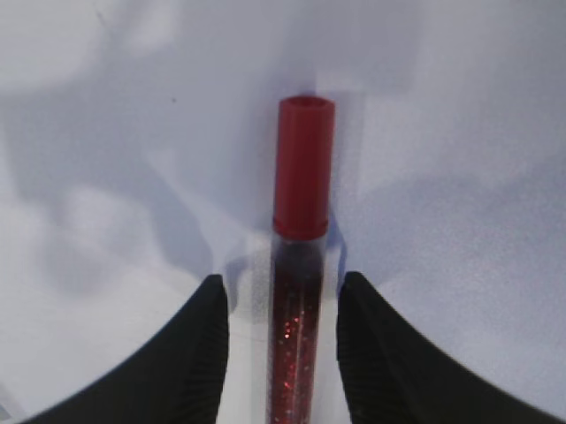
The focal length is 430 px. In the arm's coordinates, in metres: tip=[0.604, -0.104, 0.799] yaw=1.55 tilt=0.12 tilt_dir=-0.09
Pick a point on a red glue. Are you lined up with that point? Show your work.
Red glue: pixel (299, 291)
Spot straight below the gripper: (280, 286)
Gap right in the picture ≈ 0.005 m
Gap up in the picture ≈ 0.007 m
Picture right, in the arm's axes = (cos(yaw), sin(yaw)) = (cos(1.55), sin(1.55)) = (0.021, 1.000)
Picture up, in the arm's axes = (-sin(yaw), cos(yaw)) = (-1.000, 0.021)
Move = gap right × picture right + gap up × picture up = 0.005 × (0.021, 1.000) + 0.007 × (-1.000, 0.021) = (-0.007, 0.005) m
Target = tip + move = (0.604, -0.104) + (-0.007, 0.005) = (0.597, -0.099) m
Length of the move = √((-0.007)² + 0.005²) = 0.009 m
Lined up (within 0.02 m)? 0.009 < 0.02, so yes
